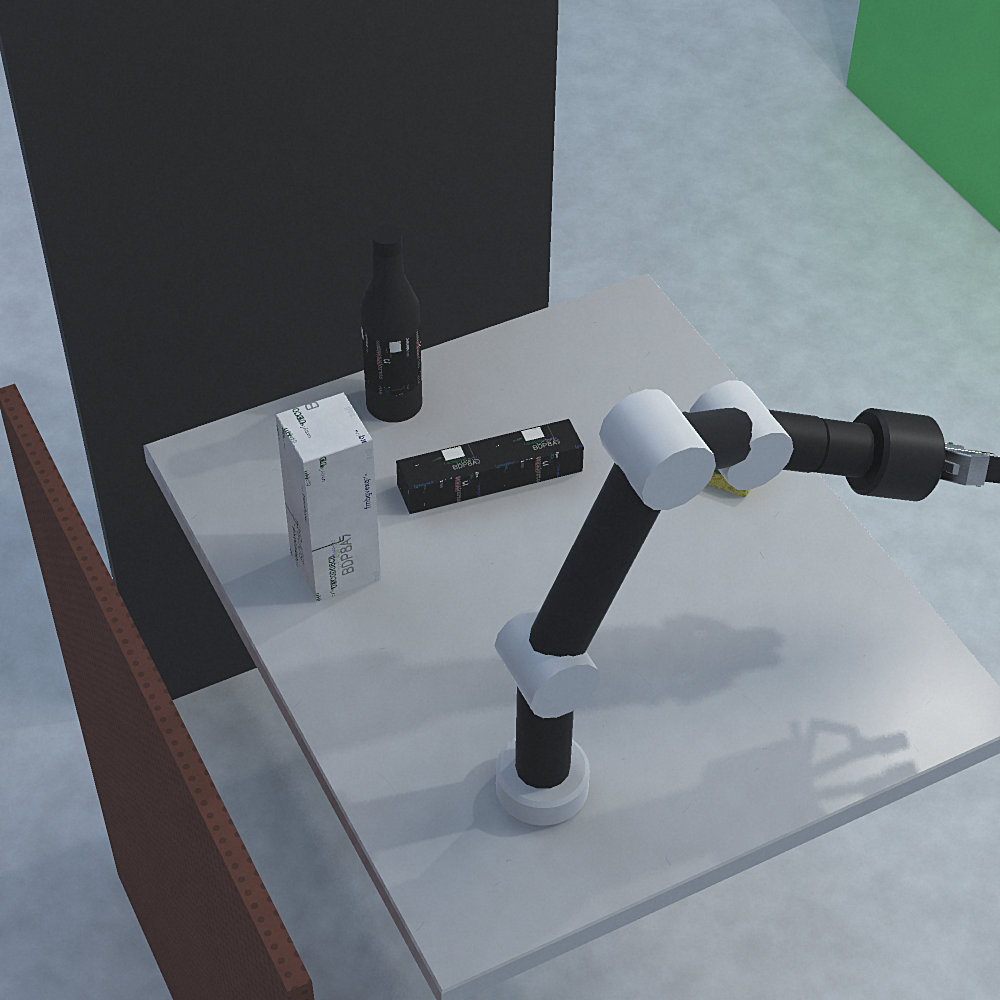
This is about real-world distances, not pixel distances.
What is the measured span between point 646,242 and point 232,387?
4.040 feet

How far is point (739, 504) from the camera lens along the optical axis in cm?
200.3

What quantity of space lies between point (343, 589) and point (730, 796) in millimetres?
429

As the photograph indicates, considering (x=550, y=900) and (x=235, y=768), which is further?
(x=235, y=768)

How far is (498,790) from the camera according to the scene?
1.75 meters

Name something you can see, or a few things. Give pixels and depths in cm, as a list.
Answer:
- bottle (391, 333): 198.6 cm

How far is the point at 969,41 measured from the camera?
3.36 meters

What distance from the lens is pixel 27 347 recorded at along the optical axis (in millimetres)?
3257

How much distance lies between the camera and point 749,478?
1.64 m

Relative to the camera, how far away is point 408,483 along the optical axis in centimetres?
196.8

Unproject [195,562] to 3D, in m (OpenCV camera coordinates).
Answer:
(-0.401, 0.082, 2.596)

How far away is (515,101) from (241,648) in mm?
897

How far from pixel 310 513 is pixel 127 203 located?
1.719ft

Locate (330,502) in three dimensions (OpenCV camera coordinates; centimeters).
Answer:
(-15.7, 0.2, 182.1)

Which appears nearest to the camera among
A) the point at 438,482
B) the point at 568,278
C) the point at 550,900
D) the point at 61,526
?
the point at 550,900

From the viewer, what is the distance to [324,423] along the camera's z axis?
5.910 feet

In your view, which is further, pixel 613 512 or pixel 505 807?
pixel 505 807

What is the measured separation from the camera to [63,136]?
2051 millimetres
